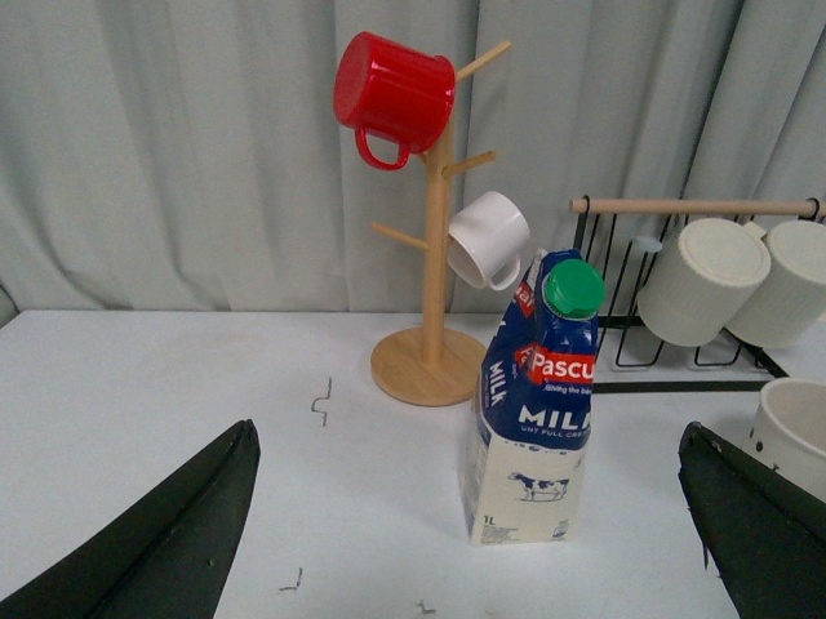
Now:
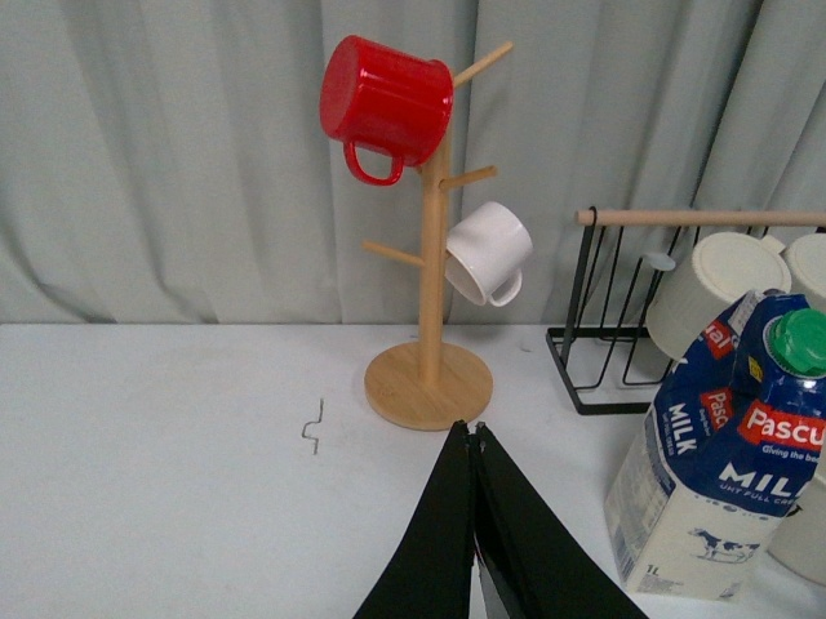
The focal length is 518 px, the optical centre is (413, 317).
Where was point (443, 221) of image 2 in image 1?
[445, 207]
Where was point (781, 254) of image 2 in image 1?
[762, 239]
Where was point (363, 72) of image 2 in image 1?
[374, 65]
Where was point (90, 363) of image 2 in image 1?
[110, 345]
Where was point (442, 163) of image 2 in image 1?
[445, 151]
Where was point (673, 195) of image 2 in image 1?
[663, 187]
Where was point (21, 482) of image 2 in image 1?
[49, 448]
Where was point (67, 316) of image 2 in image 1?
[88, 303]
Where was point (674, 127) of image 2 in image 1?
[662, 122]
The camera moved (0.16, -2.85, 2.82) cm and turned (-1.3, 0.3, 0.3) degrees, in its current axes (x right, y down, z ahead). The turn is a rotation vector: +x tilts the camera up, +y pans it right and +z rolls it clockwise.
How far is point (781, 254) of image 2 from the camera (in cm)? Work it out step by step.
In image 1: (762, 239)
Lens distortion: small
With the camera's turn undone = (762, 239) rotated by (1.3, -0.3, -0.3) degrees = (759, 225)
Shift in y = 225 - 254 = -29 px
Pixels from centre = 225 - 317 = -92 px
Depth = (focal length * move down - pixels from centre * move ahead) / shift = (518 * (-2.85) - (-92) * 2.82) / (-29) = (-1476.3 - (-259.44)) / (-29) = -1216.86 / (-29) = 42.0 cm
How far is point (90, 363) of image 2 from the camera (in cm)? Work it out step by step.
In image 1: (110, 345)
Lens distortion: small
With the camera's turn undone = (110, 345) rotated by (1.3, -0.3, -0.3) degrees = (107, 335)
Shift in y = 335 - 363 = -28 px
Pixels from centre = 335 - 317 = 18 px
Depth = (focal length * move down - pixels from centre * move ahead) / shift = (518 * (-2.85) - 18 * 2.82) / (-28) = (-1476.3 - 50.76) / (-28) = -1527.06 / (-28) = 54.5 cm
